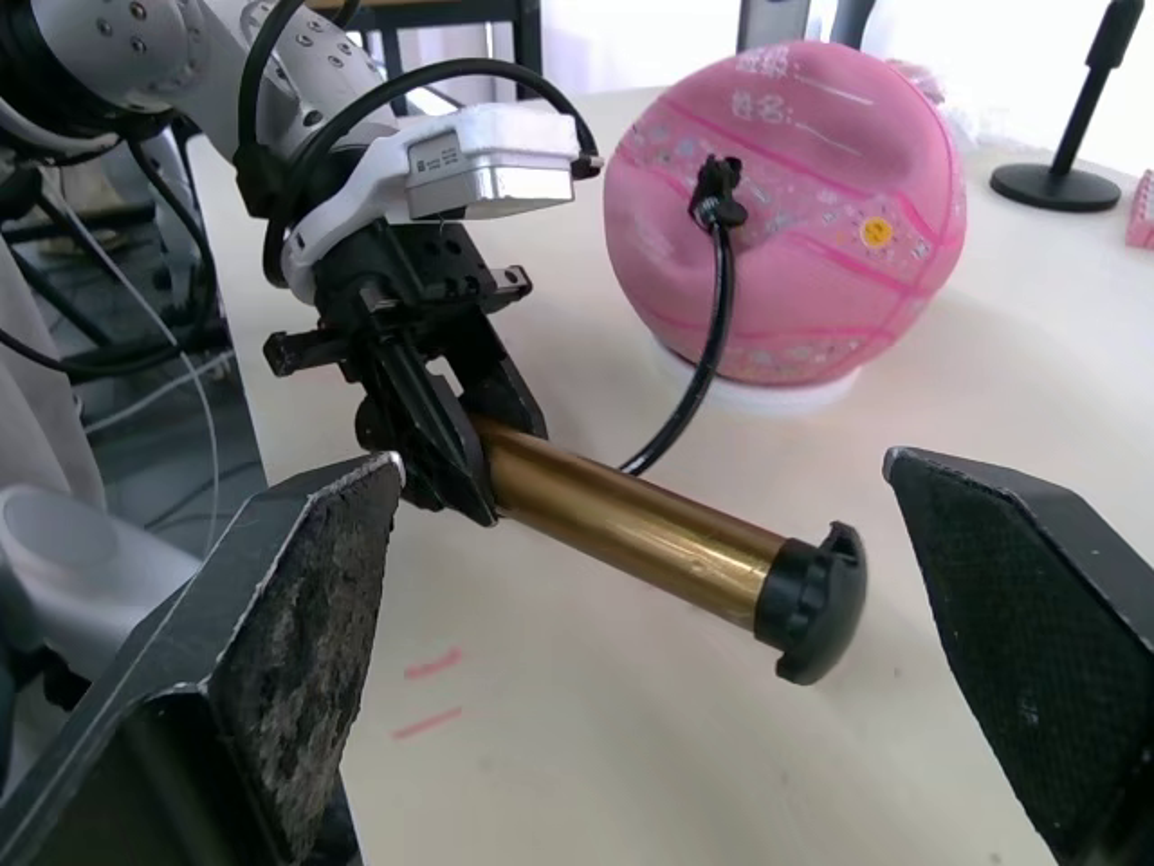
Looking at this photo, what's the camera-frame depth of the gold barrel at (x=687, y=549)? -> Approximately 20.8 cm.
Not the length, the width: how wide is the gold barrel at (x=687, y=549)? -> Approximately 2.7 cm.
